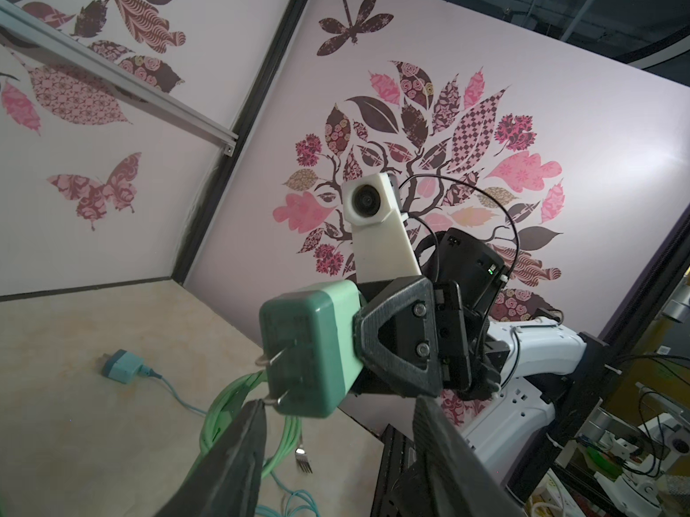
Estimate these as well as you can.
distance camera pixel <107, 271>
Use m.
approx. 0.705 meters
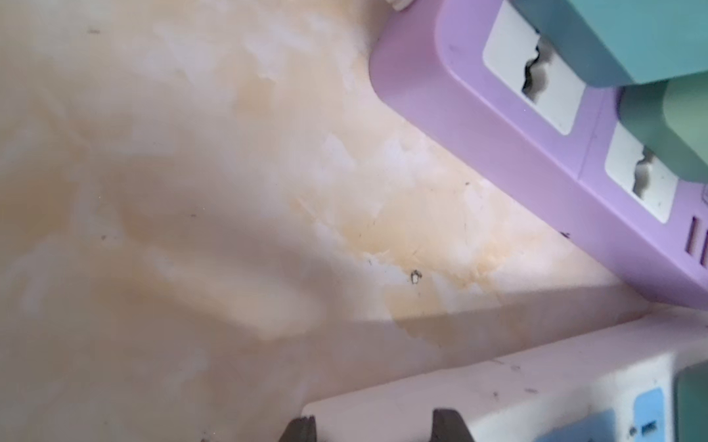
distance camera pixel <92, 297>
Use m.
approx. 0.096 meters
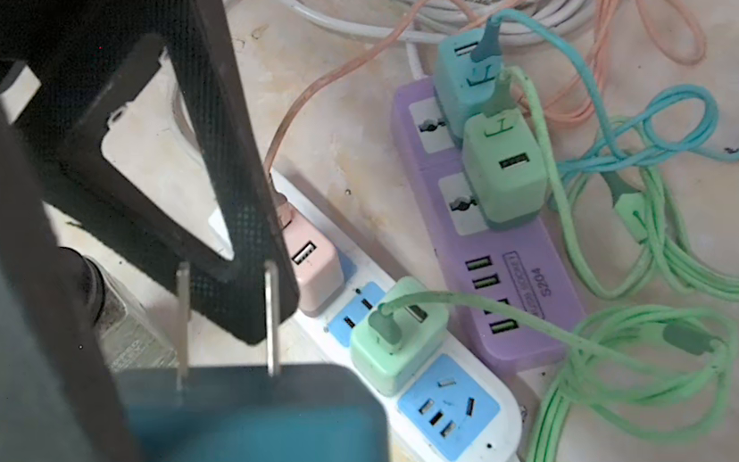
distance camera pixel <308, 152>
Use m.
approx. 0.390 meters
